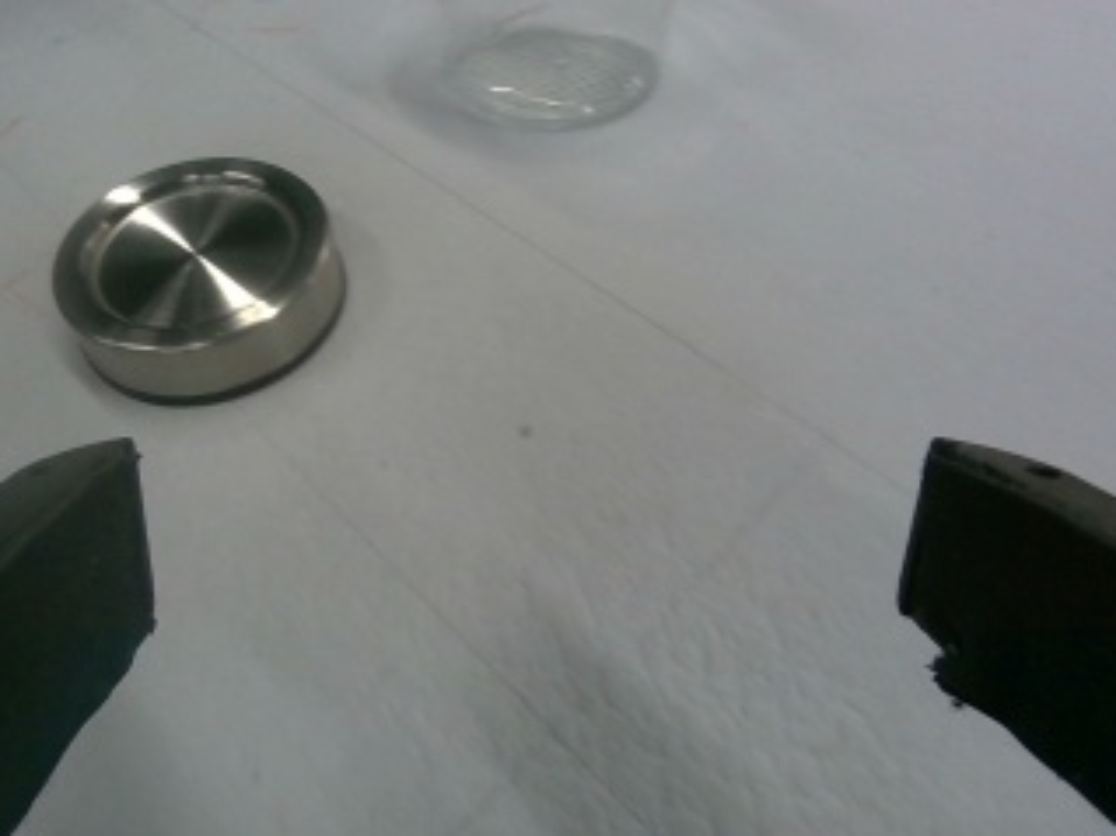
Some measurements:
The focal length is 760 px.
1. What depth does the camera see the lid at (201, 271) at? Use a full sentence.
Along the camera's viewing axis, the lid at (201, 271) is 19.2 centimeters out.
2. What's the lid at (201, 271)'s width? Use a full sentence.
The lid at (201, 271) is roughly 6.6 centimeters across.
